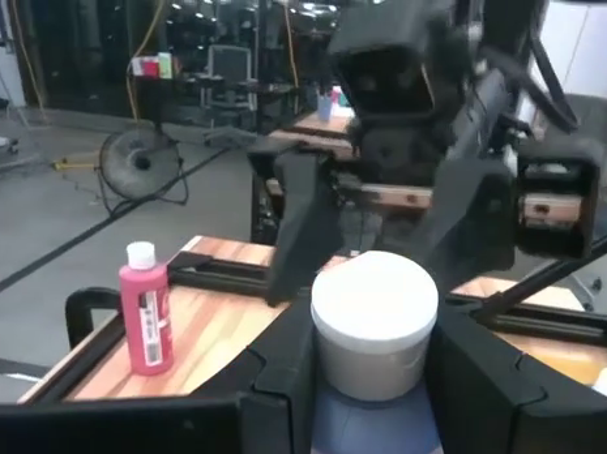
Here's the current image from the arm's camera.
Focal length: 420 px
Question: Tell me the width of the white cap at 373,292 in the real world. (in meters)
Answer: The white cap at 373,292 has a width of 0.026 m.

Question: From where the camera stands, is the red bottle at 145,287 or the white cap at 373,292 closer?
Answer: For the red bottle at 145,287 versus the white cap at 373,292, closer to the camera is the white cap.

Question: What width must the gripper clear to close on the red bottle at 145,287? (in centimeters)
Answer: The red bottle at 145,287 has a width of 4.7 cm.

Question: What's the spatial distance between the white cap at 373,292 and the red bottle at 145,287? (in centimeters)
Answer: From the white cap at 373,292 to the red bottle at 145,287 it is 43.9 cm.

